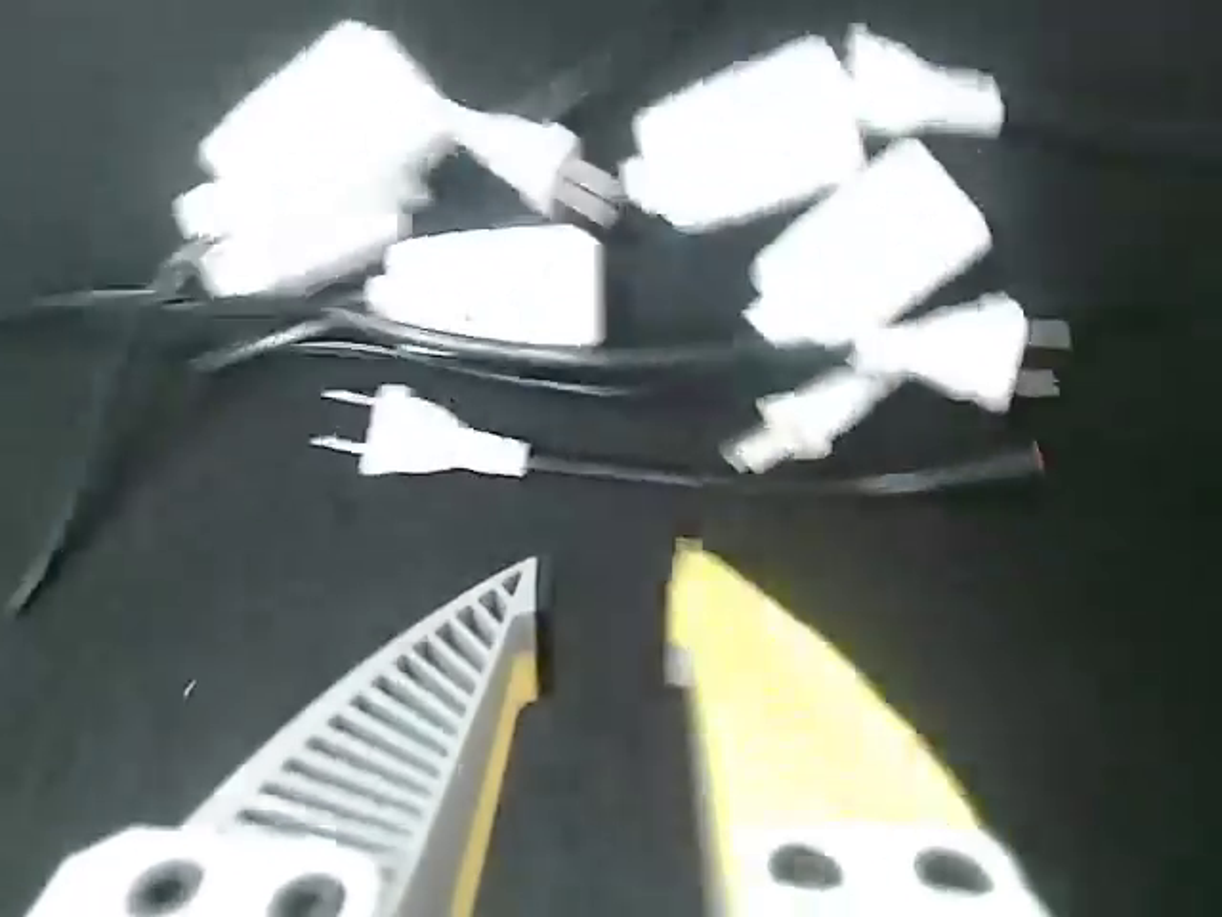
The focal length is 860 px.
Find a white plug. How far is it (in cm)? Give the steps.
Location: (413, 438)
Endpoints: (420, 473), (421, 399)
Apparent size = sqrt((421 - 420)**2 + (473 - 399)**2) = 74 px
Real size ~ 2.4 cm
Distance = focal length * real size / apparent size = 860 * 2.4 / 74 = 27.9 cm
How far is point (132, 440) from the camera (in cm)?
29.1
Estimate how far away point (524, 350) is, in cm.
26.0
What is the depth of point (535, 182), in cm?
25.8
